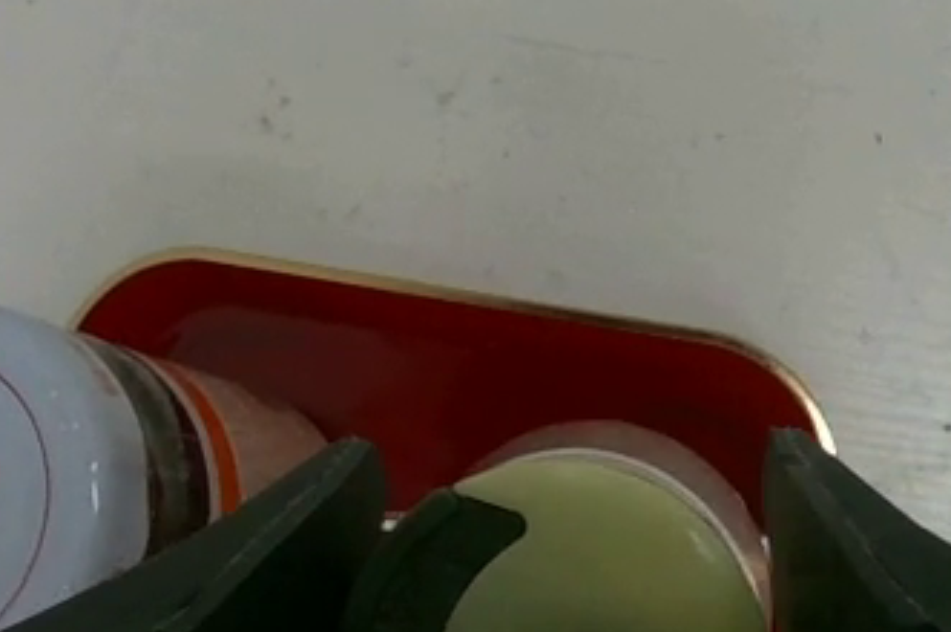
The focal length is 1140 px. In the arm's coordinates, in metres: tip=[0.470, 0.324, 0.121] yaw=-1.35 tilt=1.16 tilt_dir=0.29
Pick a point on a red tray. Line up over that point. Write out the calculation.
Red tray: at (435, 374)
Where the gripper would land: (570, 460)
Offset right in the image ~ -0.046 m
Offset up in the image ~ 0.034 m
Image right, in the arm's axes = (cos(yaw), sin(yaw)) = (cos(-1.35), sin(-1.35)) = (0.219, -0.976)
Image up, in the arm's axes = (-sin(yaw), cos(yaw)) = (0.976, 0.219)
Move = offset right * image right + offset up * image up = -0.046 * (0.219, -0.976) + 0.034 * (0.976, 0.219) = (0.023, 0.052) m
Goal = tip + move = (0.470, 0.324) + (0.023, 0.052) = (0.493, 0.376) m
Length of the move = sqrt(0.023**2 + 0.052**2) = 0.057 m
Lined up to begin with (within 0.02 m)? 0.057 >= 0.02, so no
